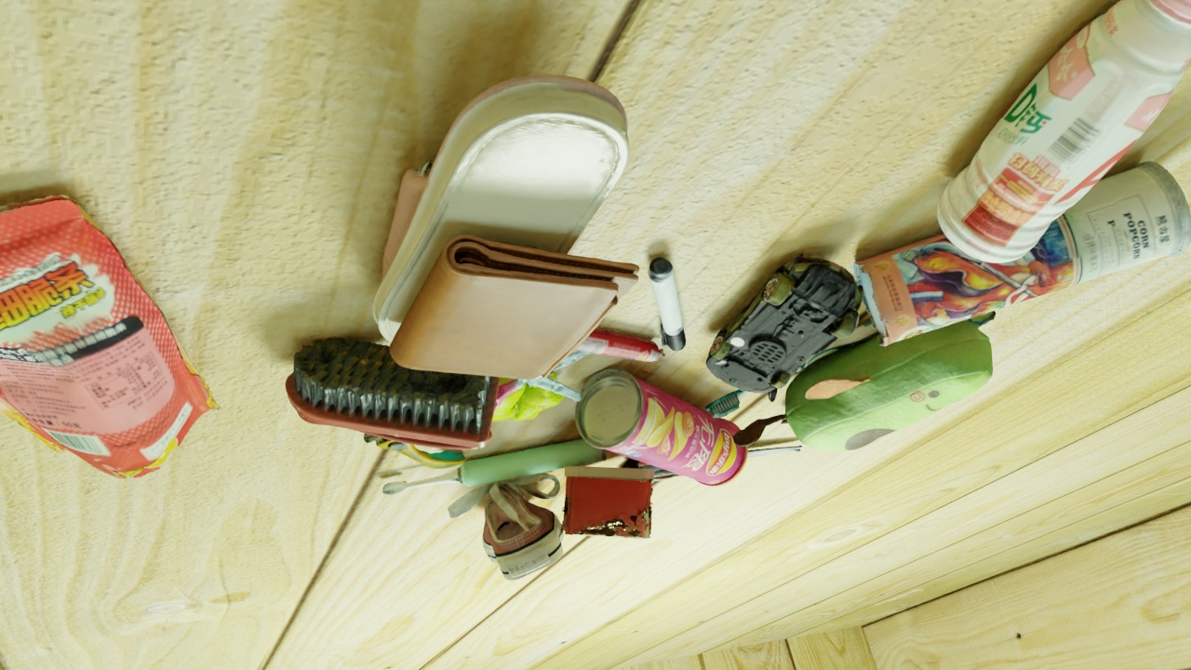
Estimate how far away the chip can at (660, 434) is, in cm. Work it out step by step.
Edges: (580, 394), (739, 471)
True size across the view ≈ 16.5 cm
Size in pixels = sqrt((739 - 580)^2 + (471 - 394)^2) = 177 px
Focal length ≈ 850 px
Distance from the camera = focal length * true size / size in pixels = 850 * 16.5 / 177 = 79.2 cm
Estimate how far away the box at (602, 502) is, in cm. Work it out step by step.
Edges: (564, 502), (651, 502)
True size across the view ≈ 8.6 cm
Size in pixels = 651 - 564 = 87 px
Distance from the camera = focal length * true size / size in pixels = 850 * 8.6 / 87 = 84.0 cm
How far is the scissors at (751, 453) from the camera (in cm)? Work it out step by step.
Edges: (638, 467), (800, 445)
True size across the view ≈ 18.6 cm
Size in pixels = sqrt((800 - 638)^2 + (467 - 445)^2) = 163 px
Distance from the camera = focal length * true size / size in pixels = 850 * 18.6 / 163 = 97.0 cm
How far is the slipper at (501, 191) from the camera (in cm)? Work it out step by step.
Edges: (568, 76), (386, 340)
True size across the view ≈ 17.9 cm
Size in pixels = sqrt((568 - 386)^2 + (340 - 76)^2) = 321 px
Distance from the camera = focal length * true size / size in pixels = 850 * 17.9 / 321 = 47.4 cm
